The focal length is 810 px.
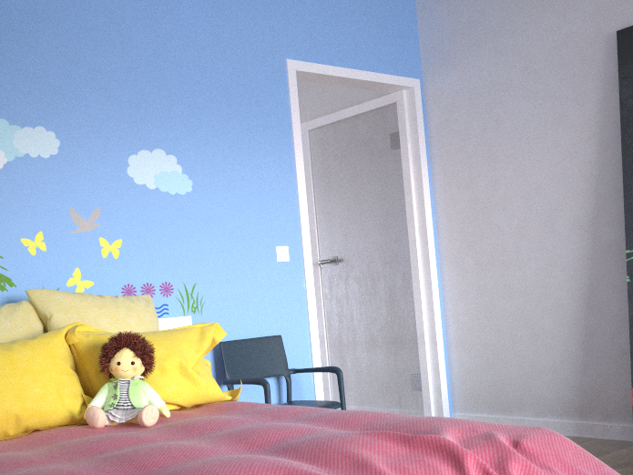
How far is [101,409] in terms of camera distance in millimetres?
2575

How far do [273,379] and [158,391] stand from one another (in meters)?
1.30

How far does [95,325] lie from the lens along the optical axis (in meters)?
3.10

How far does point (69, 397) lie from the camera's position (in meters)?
2.68

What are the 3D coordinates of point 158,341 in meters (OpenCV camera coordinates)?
(-0.58, 0.38, 2.95)

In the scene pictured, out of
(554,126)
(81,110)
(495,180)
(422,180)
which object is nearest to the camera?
(81,110)

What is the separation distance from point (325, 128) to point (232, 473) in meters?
4.03

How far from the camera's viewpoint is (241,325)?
3990mm

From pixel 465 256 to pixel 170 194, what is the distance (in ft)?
6.20

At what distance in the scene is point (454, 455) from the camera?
1854mm

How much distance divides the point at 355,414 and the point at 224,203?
1.83 meters

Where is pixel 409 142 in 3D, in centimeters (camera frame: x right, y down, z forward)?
(57, -58, 502)

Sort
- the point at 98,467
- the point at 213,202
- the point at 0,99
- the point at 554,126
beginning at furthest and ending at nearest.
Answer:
the point at 554,126
the point at 213,202
the point at 0,99
the point at 98,467

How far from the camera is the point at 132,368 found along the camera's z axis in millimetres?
2690

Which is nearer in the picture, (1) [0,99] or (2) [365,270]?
(1) [0,99]

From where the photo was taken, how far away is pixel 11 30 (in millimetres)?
3423

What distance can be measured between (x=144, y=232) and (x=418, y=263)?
189 centimetres

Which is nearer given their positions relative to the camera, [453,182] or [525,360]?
[525,360]

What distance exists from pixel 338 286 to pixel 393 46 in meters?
1.59

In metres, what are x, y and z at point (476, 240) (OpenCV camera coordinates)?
(0.93, 0.02, 4.75)

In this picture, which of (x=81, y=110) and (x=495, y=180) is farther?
(x=495, y=180)

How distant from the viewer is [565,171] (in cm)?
431

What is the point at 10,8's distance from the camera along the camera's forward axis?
3433 mm
